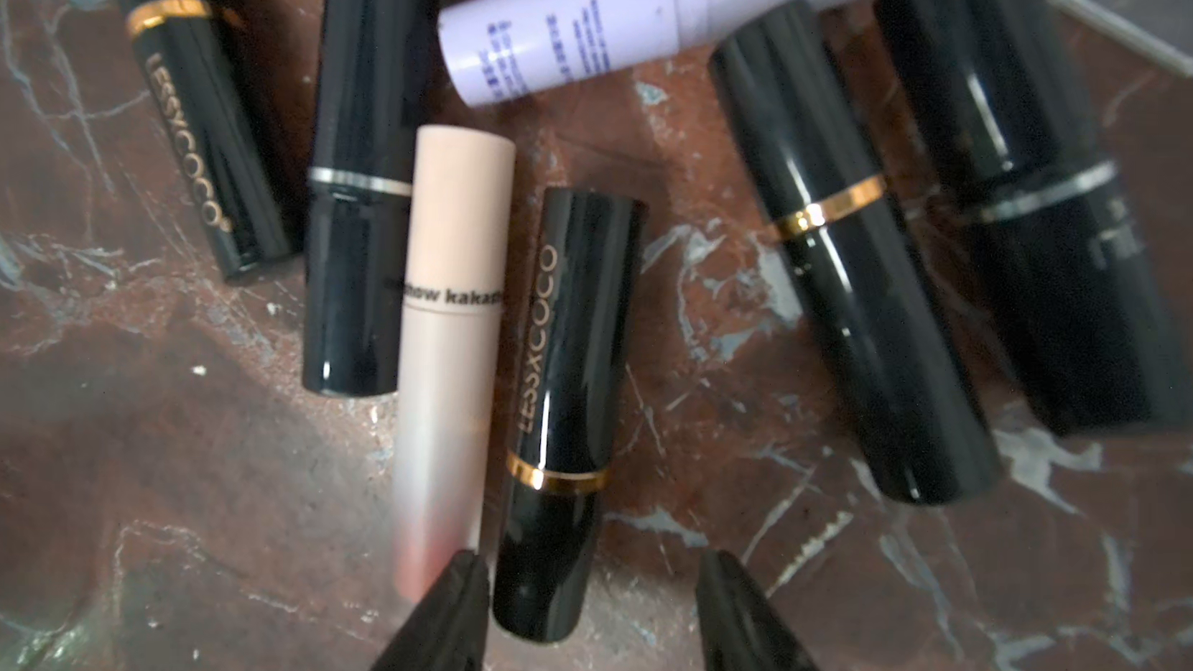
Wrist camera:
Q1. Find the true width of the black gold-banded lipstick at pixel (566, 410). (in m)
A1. roughly 0.018 meters

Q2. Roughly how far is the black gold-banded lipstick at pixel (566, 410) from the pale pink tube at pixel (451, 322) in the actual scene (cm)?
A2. roughly 2.6 centimeters

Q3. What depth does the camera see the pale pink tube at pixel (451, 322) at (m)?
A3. roughly 0.089 meters

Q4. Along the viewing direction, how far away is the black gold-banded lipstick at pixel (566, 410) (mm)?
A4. roughly 86 millimeters

